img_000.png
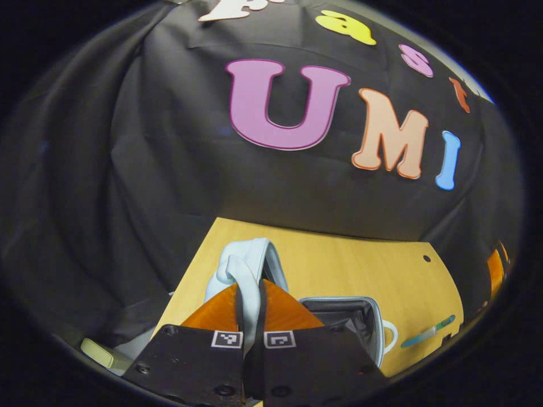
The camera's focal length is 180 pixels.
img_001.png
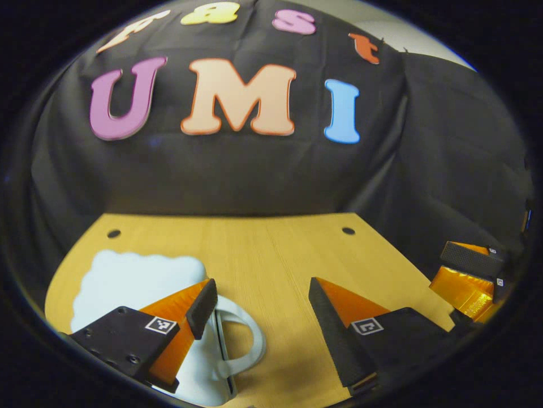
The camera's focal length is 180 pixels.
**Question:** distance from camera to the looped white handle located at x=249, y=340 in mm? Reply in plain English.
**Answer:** As far as I can tell, the looped white handle located at x=249, y=340 is 229 millimeters from the camera.

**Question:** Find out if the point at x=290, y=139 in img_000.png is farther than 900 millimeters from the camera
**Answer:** no

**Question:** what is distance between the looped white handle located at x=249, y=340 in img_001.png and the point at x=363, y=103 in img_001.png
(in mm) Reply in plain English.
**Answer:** The looped white handle located at x=249, y=340 in img_001.png and the point at x=363, y=103 in img_001.png are 866 millimeters apart.

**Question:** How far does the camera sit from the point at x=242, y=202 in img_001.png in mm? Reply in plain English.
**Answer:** The point at x=242, y=202 in img_001.png is at a depth of 612 millimeters.

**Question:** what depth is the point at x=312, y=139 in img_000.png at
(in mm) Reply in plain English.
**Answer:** The camera sees the point at x=312, y=139 in img_000.png at a depth of 464 millimeters.

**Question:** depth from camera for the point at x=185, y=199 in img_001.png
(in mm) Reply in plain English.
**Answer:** From the lens, the point at x=185, y=199 in img_001.png is about 555 millimeters away.

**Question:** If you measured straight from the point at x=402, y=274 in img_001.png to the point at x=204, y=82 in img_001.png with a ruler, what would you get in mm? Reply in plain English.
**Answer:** The distance of the point at x=402, y=274 in img_001.png from the point at x=204, y=82 in img_001.png is about 863 millimeters.

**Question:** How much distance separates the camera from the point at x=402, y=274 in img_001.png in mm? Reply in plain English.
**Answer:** As far as I can tell, the point at x=402, y=274 in img_001.png is 412 millimeters from the camera.

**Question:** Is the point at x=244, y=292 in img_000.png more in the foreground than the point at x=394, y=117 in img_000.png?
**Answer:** yes

